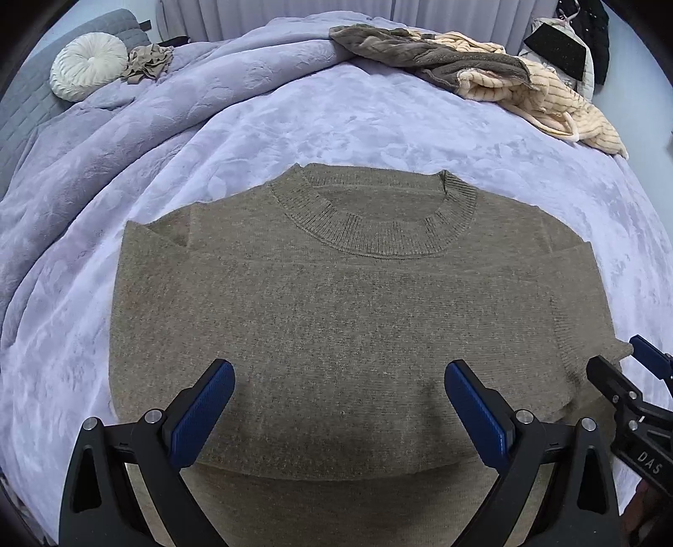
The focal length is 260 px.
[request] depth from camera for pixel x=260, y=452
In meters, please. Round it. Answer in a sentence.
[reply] I'd estimate 0.12 metres.
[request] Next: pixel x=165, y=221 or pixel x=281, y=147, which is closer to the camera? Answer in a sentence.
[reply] I'd say pixel x=165, y=221.
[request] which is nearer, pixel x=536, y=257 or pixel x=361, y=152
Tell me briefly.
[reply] Going with pixel x=536, y=257.
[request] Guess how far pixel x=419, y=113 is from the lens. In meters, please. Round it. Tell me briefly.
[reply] Looks like 0.27 metres.
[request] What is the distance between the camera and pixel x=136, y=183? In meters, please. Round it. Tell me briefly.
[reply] About 0.22 metres.
